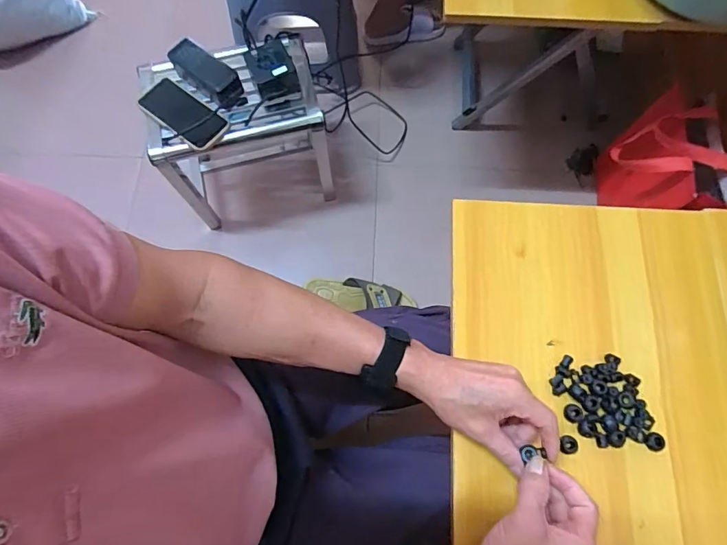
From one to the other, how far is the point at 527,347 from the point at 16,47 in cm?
141.9

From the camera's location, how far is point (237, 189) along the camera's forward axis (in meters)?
1.068

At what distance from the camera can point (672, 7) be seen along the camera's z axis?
2.012ft

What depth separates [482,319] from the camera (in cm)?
48.9

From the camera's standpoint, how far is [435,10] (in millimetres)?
1119

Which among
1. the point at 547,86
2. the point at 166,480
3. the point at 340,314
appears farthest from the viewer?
the point at 547,86

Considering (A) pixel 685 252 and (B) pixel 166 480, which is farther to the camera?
(A) pixel 685 252

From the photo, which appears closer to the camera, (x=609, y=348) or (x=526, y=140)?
(x=609, y=348)

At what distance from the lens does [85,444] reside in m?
0.250

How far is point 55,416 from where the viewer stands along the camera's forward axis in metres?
0.234

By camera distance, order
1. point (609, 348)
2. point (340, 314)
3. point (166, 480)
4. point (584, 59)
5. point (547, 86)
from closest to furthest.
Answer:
1. point (166, 480)
2. point (340, 314)
3. point (609, 348)
4. point (584, 59)
5. point (547, 86)

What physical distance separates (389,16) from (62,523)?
1239 millimetres

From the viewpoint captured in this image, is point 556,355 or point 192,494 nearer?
point 192,494

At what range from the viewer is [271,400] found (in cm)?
51.5

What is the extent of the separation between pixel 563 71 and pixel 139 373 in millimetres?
1082

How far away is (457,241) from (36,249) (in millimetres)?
393

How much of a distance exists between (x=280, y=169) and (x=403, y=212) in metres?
0.333

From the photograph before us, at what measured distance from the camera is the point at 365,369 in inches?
16.45

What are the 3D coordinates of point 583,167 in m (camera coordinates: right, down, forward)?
(0.541, -0.257, 1.066)

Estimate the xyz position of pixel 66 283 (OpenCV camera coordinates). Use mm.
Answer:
(-183, 7, 268)

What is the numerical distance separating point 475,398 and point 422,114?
0.874 metres

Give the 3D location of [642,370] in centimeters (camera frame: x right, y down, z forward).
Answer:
(29.0, 10.3, 45.2)

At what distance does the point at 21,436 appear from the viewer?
0.698ft
